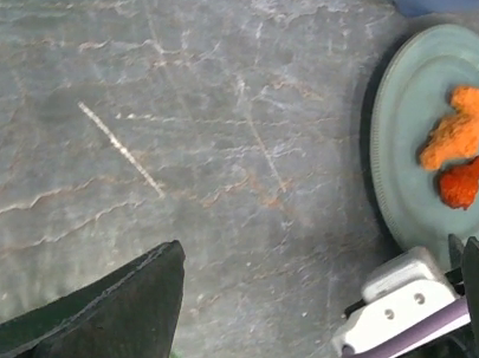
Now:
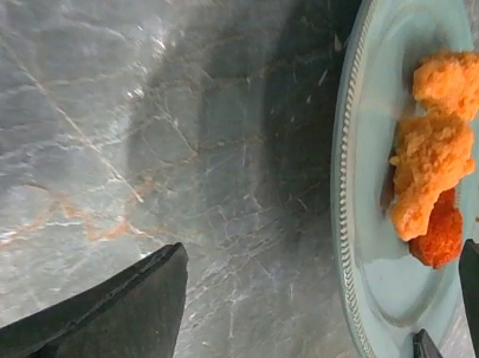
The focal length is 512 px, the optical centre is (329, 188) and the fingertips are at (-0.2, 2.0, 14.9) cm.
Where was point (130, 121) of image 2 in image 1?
[283, 147]
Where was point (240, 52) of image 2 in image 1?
[335, 125]
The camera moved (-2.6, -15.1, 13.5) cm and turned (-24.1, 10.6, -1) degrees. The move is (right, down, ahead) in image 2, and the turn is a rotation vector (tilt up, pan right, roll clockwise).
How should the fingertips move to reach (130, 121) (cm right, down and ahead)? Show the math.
In image 1: (283, 147)
Lens distortion: small
With the camera's turn undone = (283, 147) rotated by (24.1, -10.6, 1) degrees = (173, -101)
Parallax in y = -101 - 121 = -222 px
Pixels from centre = -101 - 188 = -289 px
Depth = (focal length * move down - pixels from centre * move ahead) / parallax = (512 * (-15.1) - (-289) * 13.5) / (-222) = (-7731.2 - (-3901.5)) / (-222) = -3829.7 / (-222) = 17.3 cm
Right of the camera = (x - centre x) * depth / focal length = (130 - 329) * 17.3 / 512 = -6.7 cm
Down from the camera = (y - centre y) * depth / focal length = (121 - 188) * 17.3 / 512 = -2.3 cm
Offset = (right, down, depth) - fingertips = (-6.7, -2.3, 17.3) - (-0.2, 2.0, 14.9) = (-6.5, -4.3, 2.4) cm
Between the fingers? no
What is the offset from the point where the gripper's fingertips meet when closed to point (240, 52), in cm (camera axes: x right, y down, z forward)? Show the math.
In image 1: (335, 125)
Lens distortion: small
With the camera's turn undone = (335, 125) rotated by (24.1, -10.6, 1) degrees = (234, -126)
Parallax in y = -126 - 52 = -178 px
Pixels from centre = -126 - 188 = -314 px
Depth = (focal length * move down - pixels from centre * move ahead) / parallax = (512 * (-15.1) - (-314) * 13.5) / (-178) = (-7731.2 - (-4239)) / (-178) = -3492.2 / (-178) = 19.6 cm
Right of the camera = (x - centre x) * depth / focal length = (240 - 329) * 19.6 / 512 = -3.4 cm
Down from the camera = (y - centre y) * depth / focal length = (52 - 188) * 19.6 / 512 = -5.2 cm
Offset = (right, down, depth) - fingertips = (-3.4, -5.2, 19.6) - (-0.2, 2.0, 14.9) = (-3.2, -7.2, 4.7) cm
Between the fingers? no
